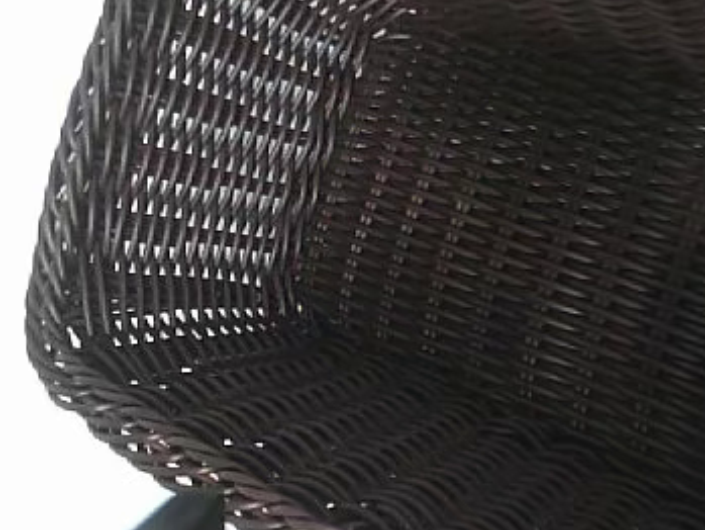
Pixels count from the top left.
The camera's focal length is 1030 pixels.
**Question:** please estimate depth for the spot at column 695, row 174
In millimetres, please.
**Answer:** 313 mm

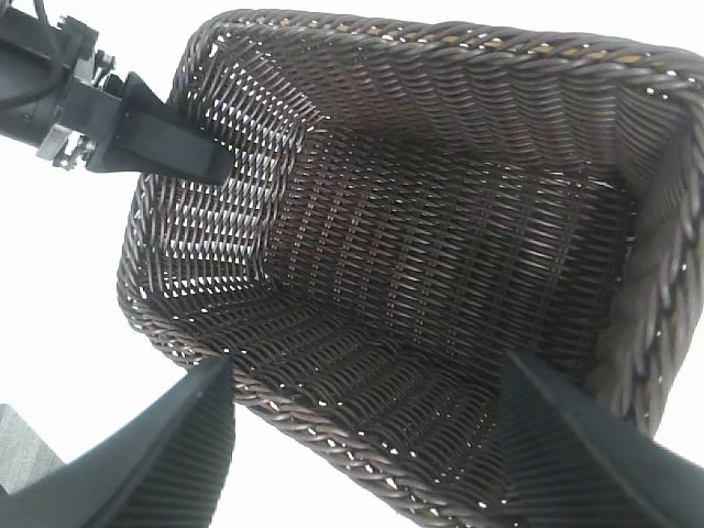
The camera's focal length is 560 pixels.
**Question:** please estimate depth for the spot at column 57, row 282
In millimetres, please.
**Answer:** 509 mm

